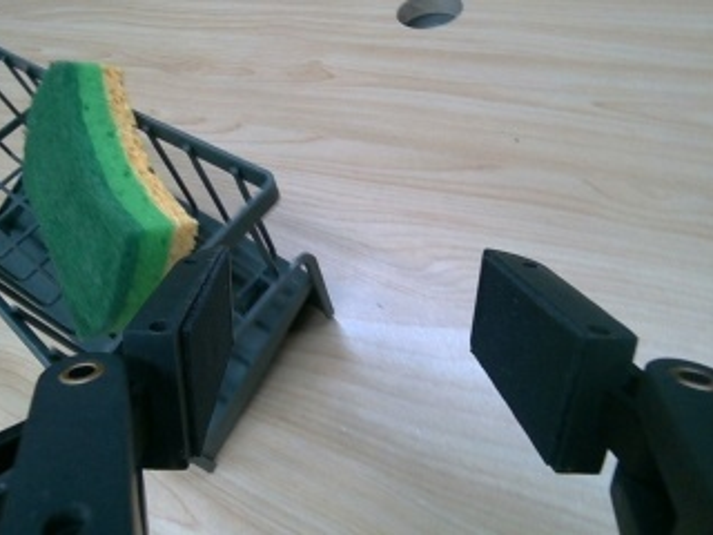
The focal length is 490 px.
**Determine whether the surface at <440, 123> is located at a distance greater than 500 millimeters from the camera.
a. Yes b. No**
b. No

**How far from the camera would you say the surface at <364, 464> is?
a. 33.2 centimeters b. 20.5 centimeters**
b. 20.5 centimeters

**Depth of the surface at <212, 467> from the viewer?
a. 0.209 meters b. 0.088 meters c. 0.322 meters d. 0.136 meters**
a. 0.209 meters

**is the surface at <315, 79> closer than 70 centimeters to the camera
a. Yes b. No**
a. Yes

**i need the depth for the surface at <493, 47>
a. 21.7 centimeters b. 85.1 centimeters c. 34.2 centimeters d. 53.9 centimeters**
c. 34.2 centimeters

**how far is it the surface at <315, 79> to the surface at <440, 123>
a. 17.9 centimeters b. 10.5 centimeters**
b. 10.5 centimeters

